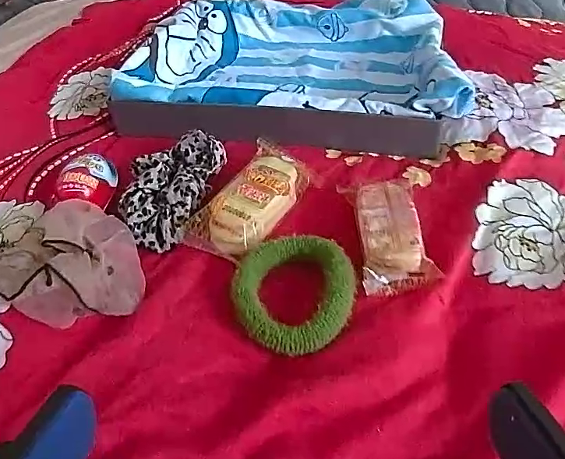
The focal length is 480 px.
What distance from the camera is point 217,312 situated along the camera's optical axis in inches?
11.32

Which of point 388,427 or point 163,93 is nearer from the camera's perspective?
point 388,427

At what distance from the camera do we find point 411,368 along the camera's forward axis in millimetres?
248

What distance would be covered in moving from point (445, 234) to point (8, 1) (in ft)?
3.321

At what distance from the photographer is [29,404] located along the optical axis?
24.4 centimetres

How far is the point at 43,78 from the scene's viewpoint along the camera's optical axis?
0.517 meters

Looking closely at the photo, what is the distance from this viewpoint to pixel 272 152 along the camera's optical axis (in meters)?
0.359

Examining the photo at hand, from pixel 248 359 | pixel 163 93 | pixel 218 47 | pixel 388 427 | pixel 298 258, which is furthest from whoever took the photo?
pixel 218 47

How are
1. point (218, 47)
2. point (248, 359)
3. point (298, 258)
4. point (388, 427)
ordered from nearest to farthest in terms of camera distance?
point (388, 427) → point (248, 359) → point (298, 258) → point (218, 47)

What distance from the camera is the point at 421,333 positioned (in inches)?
10.36

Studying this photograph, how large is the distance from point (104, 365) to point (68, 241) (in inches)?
3.35

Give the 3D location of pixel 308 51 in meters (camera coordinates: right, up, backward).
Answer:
(0.030, 0.206, -0.528)

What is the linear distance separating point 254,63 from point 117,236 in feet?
0.961

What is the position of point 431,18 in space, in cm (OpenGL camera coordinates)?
(16.6, 24.1, -48.8)

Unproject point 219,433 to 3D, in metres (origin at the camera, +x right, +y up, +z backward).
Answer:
(-0.033, -0.104, -0.227)

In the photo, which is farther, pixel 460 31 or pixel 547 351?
pixel 460 31

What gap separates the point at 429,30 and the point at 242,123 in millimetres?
235

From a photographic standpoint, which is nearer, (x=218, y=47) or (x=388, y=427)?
(x=388, y=427)

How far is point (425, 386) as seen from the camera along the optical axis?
0.240m

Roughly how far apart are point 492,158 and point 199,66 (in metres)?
0.328

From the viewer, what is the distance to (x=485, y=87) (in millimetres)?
454

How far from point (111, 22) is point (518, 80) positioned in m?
0.552

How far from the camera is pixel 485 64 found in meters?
0.492
